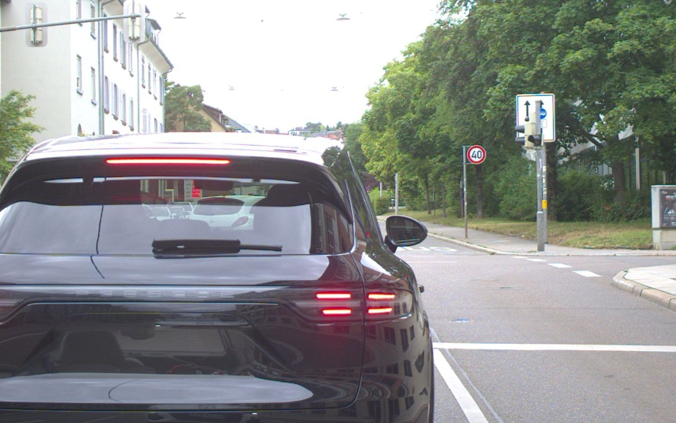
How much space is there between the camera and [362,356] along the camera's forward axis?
543 centimetres

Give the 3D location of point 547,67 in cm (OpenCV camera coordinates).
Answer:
(583, -398, 4392)

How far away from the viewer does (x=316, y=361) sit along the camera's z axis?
5439mm

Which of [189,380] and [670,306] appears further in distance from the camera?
[670,306]

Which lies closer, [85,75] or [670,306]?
[670,306]

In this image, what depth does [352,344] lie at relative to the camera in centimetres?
536

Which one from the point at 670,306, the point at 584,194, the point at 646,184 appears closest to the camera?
the point at 670,306

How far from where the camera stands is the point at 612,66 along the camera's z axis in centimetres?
4182

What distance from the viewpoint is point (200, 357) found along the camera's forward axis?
17.4 ft

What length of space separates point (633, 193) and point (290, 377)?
49.5 m

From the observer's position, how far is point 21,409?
5.36 metres

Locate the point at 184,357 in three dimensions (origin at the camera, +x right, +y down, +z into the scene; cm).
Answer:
(-52, 49, 533)

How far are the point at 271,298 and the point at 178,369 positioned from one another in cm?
39

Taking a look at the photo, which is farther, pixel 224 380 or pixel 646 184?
pixel 646 184

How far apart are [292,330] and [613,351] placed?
905cm

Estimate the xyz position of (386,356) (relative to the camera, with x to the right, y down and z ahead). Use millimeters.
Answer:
(164, 489, 5400)

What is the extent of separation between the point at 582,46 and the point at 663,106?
8.75 ft

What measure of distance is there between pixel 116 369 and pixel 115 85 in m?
72.7

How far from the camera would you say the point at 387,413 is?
5394 millimetres

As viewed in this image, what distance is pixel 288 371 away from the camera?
17.3 ft

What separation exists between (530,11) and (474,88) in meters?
12.4

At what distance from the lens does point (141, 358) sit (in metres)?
5.27

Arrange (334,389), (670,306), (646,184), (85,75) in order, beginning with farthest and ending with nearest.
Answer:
(85,75) → (646,184) → (670,306) → (334,389)
